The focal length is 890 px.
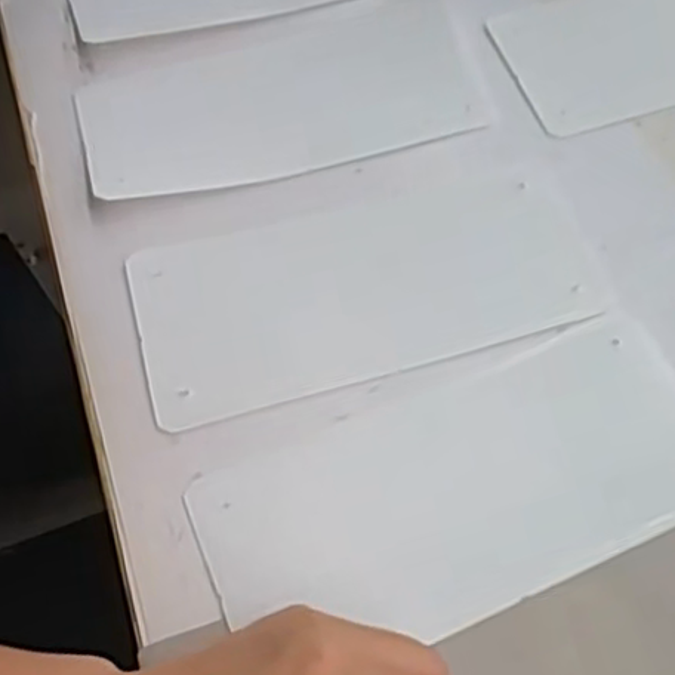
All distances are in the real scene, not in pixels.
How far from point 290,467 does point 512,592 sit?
115 mm

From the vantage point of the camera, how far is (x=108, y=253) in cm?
48.6

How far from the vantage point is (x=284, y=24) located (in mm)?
582

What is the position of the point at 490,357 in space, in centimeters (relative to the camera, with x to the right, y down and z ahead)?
(7.7, 1.0, 43.8)

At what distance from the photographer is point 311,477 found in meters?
0.407

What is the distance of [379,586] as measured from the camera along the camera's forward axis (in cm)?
37.5

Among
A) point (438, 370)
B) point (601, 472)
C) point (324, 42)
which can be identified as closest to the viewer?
point (601, 472)

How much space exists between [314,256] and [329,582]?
0.592 feet

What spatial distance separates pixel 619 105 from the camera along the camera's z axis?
51.7 cm

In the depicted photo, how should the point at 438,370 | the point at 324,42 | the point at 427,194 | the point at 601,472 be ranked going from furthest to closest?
1. the point at 324,42
2. the point at 427,194
3. the point at 438,370
4. the point at 601,472

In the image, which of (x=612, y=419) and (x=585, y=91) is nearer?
(x=612, y=419)

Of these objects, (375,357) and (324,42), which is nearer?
(375,357)

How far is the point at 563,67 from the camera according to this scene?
53.9 centimetres

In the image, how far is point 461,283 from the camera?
46.1 centimetres

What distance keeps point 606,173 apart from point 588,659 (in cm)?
26.6

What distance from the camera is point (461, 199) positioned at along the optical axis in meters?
0.491

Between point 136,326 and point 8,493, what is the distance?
2.150 ft

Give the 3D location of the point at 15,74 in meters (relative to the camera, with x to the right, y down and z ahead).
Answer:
(-0.195, -0.161, 0.575)

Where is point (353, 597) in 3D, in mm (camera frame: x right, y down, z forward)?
(7, 110, 373)

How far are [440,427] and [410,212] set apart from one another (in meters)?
0.131

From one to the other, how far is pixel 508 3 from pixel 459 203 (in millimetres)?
167

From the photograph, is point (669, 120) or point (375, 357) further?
point (669, 120)

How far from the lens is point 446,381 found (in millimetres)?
433
